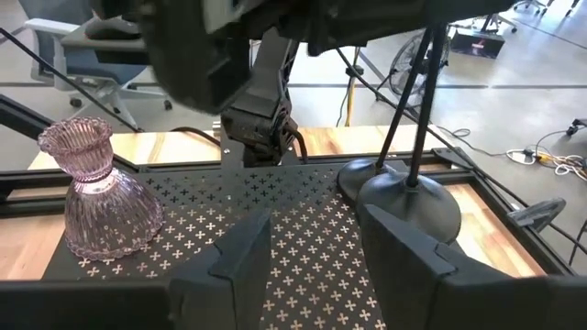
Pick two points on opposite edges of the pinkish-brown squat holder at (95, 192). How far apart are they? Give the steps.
True span ≈ 10.2 cm
Edges: (83, 117), (123, 257)
Apparent span = √((123 − 83)² + (257 − 117)²) = 146 px
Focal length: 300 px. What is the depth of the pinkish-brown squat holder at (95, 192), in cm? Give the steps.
Depth = focal length × true span / apparent span = 300 × 10.2 / 146 = 21.0 cm
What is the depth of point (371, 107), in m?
2.419
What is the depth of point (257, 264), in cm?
7.6
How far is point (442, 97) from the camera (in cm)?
265.5
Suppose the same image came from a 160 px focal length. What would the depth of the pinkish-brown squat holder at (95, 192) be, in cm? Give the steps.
Depth = focal length × true span / apparent span = 160 × 10.2 / 146 = 11.2 cm
